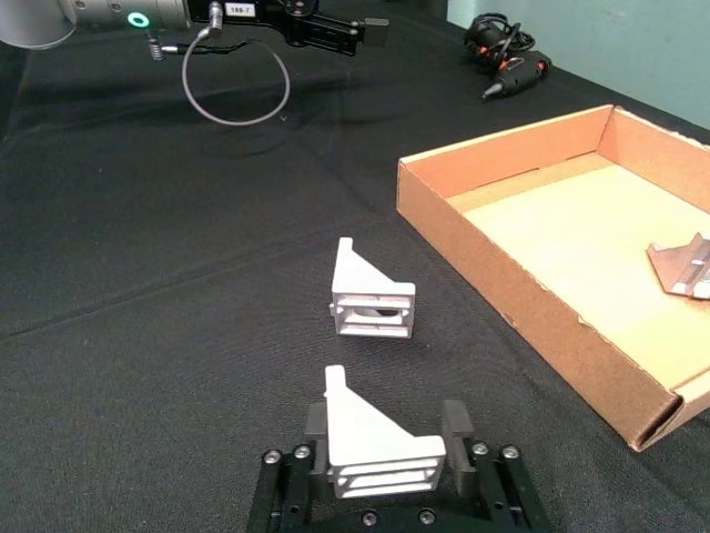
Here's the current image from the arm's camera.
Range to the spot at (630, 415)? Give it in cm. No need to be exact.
18 cm

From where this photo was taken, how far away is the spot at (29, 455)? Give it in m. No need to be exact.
0.18 m

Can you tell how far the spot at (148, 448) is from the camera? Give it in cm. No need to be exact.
19 cm

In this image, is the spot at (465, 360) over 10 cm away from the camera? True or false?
true

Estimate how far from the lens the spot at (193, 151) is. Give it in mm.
376 mm

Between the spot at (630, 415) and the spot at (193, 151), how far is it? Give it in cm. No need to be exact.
36 cm

